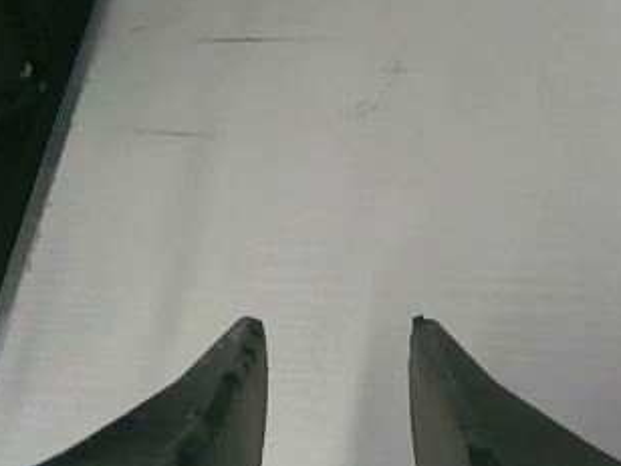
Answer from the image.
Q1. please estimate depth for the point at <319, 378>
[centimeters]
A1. 24 centimeters.

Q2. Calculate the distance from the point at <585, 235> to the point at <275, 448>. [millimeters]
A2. 113 millimeters.

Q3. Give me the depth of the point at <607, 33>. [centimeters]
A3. 26 centimeters.

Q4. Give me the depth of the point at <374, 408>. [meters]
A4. 0.23 meters.

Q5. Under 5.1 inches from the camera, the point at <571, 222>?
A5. Nope.

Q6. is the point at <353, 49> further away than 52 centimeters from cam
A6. Nope.

